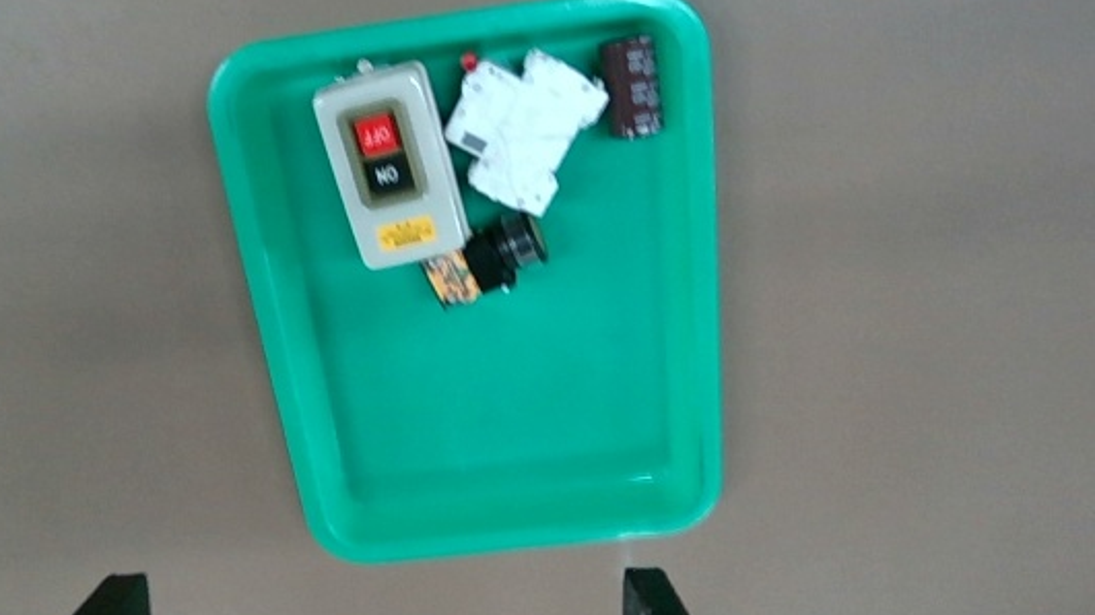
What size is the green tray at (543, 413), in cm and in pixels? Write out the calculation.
Real span ≈ 26.2 cm
Edges: (257, 314), (715, 251)
Apparent span = √((715 − 257)² + (314 − 251)²) = 462 px
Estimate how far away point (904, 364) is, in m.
0.493
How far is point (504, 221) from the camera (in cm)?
44.4
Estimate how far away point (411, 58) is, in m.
0.424
